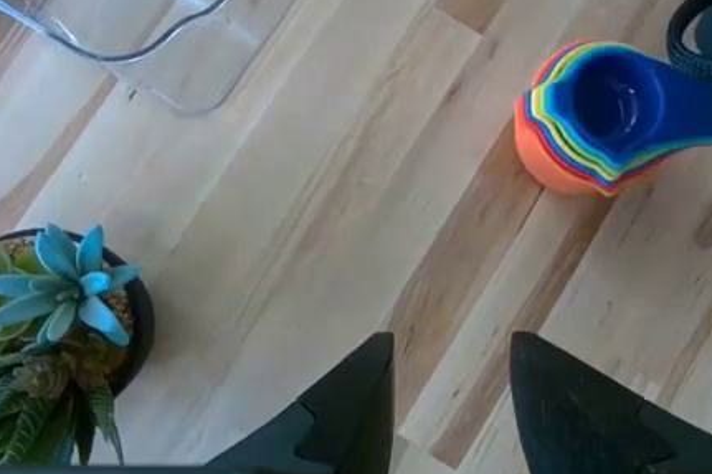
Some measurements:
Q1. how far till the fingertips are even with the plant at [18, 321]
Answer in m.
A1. 0.124 meters

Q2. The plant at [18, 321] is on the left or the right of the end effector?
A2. left

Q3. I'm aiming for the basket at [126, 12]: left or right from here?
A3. left

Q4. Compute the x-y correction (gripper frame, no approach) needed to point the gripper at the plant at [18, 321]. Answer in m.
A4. 0.191 meters to the left, then 0.052 meters down

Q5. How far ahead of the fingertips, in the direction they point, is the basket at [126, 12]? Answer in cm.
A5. 28.0 centimeters

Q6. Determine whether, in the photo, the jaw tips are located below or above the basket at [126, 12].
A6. below

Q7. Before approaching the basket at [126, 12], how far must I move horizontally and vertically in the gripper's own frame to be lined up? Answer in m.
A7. 0.194 meters to the left, then 0.093 meters up

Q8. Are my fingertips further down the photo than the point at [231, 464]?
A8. no

